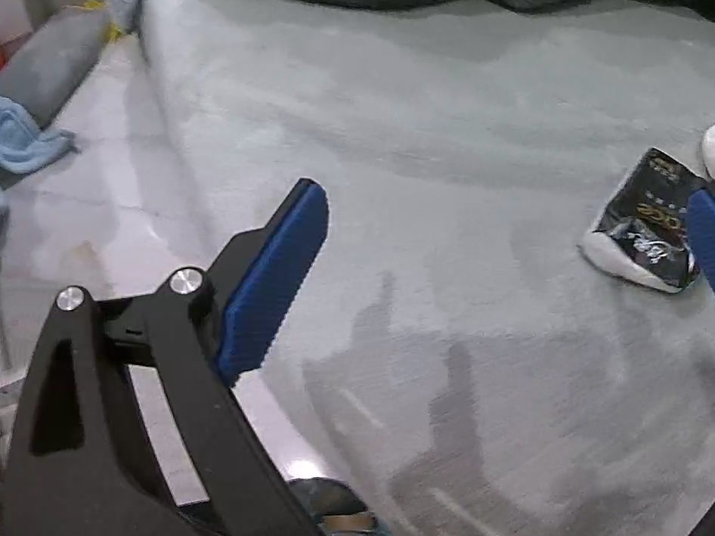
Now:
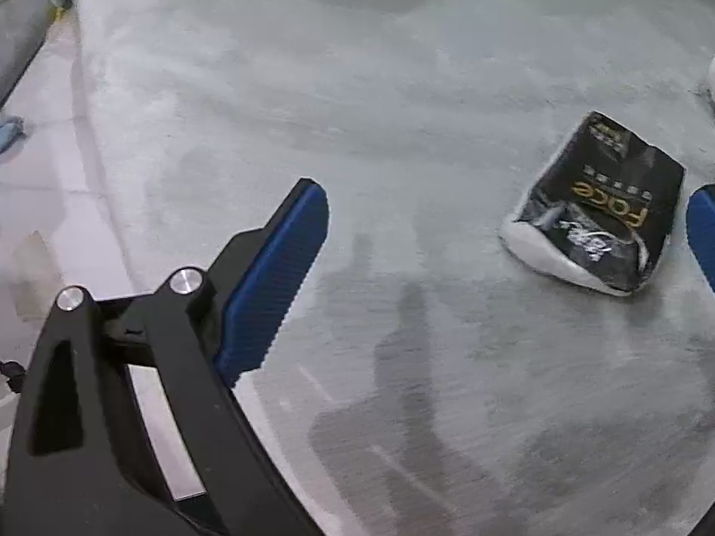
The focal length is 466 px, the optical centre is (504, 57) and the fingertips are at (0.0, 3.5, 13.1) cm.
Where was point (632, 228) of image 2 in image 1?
[683, 239]
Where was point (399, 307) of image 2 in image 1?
[501, 300]
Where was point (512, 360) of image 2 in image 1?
[588, 343]
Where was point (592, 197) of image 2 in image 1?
[652, 215]
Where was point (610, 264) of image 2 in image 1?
[666, 266]
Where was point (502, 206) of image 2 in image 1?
[580, 222]
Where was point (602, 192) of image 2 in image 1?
[660, 211]
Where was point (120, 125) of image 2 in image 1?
[221, 149]
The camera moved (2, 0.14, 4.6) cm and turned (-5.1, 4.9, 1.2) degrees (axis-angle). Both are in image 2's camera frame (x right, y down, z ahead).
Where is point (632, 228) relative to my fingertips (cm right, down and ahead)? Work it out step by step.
Same point in image 1: (683, 239)
Lens distortion: too large to triangulate
Depth ≈ 16.0 cm
Right of the camera ≈ 4.8 cm
Down from the camera ≈ 6.4 cm
Offset = (right, down, depth) − fingertips = (4.8, 6.4, 16.0) − (0.0, 3.5, 13.1) = (4.8, 2.9, 2.9) cm
Would closing now pinch that exact spot? no
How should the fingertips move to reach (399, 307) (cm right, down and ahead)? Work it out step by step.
Same point in image 1: (501, 300)
Lens distortion: too large to triangulate
Depth ≈ 14.4 cm
Right of the camera ≈ -3.7 cm
Down from the camera ≈ 8.8 cm
Offset = (right, down, depth) − fingertips = (-3.7, 8.8, 14.4) − (0.0, 3.5, 13.1) = (-3.7, 5.3, 1.3) cm
Would closing now pinch that exact spot? no
